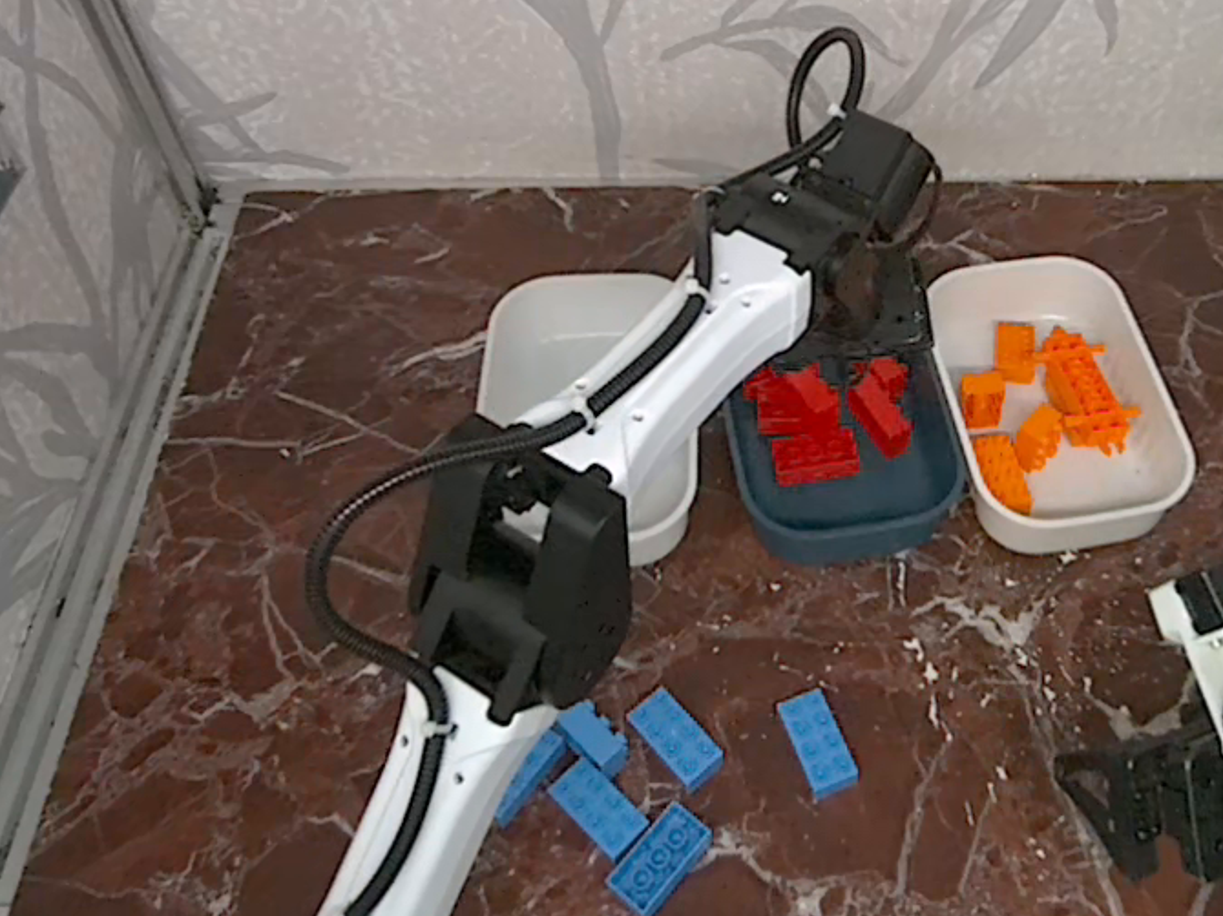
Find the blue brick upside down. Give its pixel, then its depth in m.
(652, 869), 0.835 m
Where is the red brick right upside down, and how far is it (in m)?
(805, 457), 1.021 m
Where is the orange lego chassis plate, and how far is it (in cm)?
(1081, 391), 103.5 cm
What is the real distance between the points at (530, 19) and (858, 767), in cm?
65.4
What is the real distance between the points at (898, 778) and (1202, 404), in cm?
40.1
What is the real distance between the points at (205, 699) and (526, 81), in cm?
56.2
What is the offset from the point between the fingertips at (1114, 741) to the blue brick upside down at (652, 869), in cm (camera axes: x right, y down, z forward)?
-26.7, 10.4, 7.7
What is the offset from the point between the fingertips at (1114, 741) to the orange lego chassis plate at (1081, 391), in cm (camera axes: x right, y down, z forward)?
4.4, -18.0, 27.8
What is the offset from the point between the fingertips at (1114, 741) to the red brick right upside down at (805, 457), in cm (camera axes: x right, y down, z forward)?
-16.8, -13.1, 26.3
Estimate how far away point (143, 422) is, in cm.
110.6
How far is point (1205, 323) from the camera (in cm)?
113.6
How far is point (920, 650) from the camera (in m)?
0.945
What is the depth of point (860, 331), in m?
0.874
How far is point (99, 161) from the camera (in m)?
1.127
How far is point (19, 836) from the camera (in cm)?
87.8
